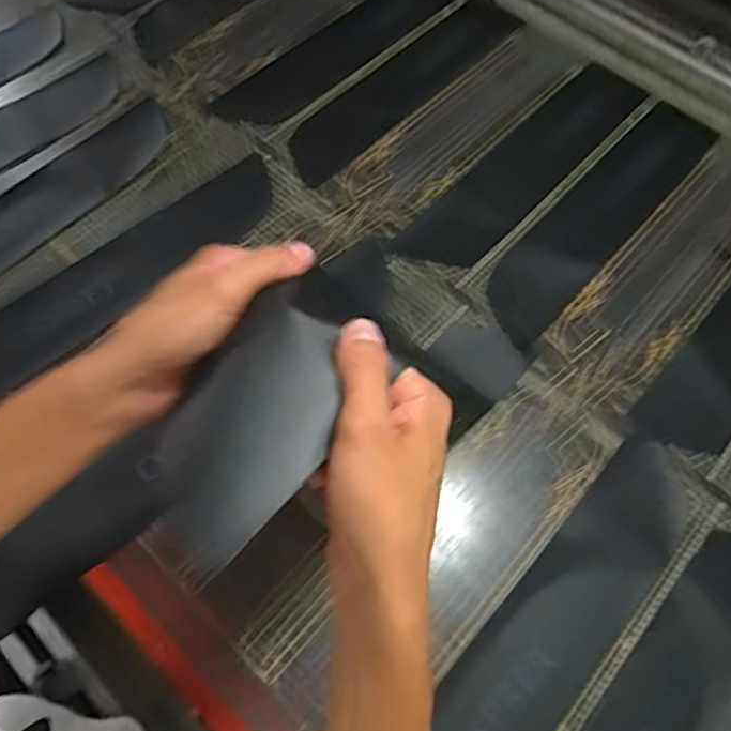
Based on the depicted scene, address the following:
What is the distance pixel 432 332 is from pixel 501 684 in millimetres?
415

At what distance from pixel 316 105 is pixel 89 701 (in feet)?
2.844

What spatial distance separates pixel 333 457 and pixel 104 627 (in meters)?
0.559

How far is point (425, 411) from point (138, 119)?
2.841 ft

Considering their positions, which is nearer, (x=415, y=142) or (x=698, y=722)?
(x=698, y=722)

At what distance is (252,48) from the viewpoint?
1.032 meters

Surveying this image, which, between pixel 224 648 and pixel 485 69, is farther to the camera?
pixel 485 69

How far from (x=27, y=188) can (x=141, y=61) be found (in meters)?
0.309

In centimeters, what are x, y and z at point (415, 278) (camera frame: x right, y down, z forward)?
(7.0, -12.0, 84.9)

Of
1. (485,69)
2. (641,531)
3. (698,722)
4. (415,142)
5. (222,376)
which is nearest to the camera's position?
(222,376)

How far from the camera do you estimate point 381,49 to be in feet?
3.483

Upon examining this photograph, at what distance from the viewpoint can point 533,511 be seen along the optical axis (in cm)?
71.9

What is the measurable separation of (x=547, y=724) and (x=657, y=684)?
119mm

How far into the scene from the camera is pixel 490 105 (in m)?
1.027

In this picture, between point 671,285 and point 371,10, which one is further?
point 371,10

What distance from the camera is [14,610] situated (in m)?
0.626

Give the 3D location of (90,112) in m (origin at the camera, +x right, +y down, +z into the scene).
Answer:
(-0.435, -0.399, 0.954)

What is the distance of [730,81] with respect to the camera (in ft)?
3.472

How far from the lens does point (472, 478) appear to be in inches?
28.78

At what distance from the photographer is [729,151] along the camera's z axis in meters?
0.993

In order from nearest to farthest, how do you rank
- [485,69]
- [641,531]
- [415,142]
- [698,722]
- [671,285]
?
1. [698,722]
2. [641,531]
3. [671,285]
4. [415,142]
5. [485,69]

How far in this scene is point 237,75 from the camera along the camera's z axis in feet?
3.321

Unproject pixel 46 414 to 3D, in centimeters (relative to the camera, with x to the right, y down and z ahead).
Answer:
(-16.2, 2.5, 31.0)
